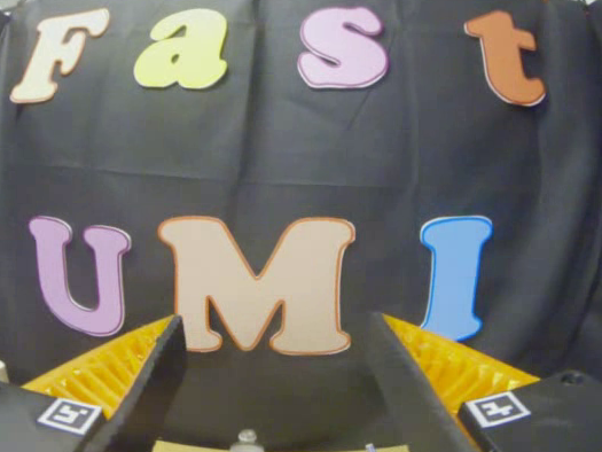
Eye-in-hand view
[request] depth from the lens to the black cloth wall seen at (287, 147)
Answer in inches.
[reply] 20.1
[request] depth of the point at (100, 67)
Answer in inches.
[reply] 20.1
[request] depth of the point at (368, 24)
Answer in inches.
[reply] 19.7
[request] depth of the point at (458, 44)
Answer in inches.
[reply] 19.7
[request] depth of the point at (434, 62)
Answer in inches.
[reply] 19.8
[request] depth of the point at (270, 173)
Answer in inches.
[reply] 20.2
